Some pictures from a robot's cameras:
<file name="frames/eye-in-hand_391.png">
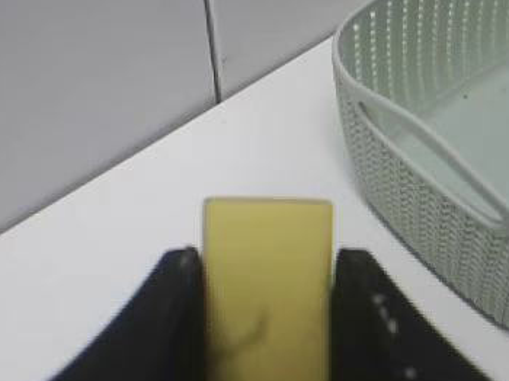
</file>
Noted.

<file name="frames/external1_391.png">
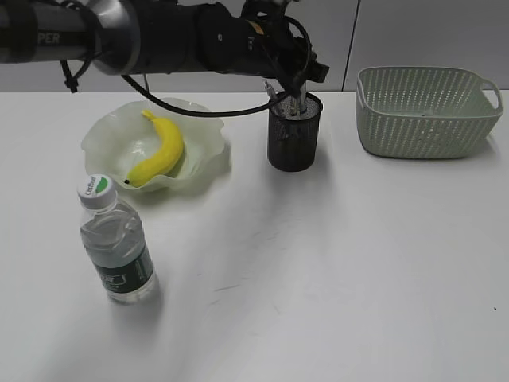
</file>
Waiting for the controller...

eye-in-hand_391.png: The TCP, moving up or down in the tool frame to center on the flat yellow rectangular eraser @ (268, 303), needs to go 0.7 cm up.
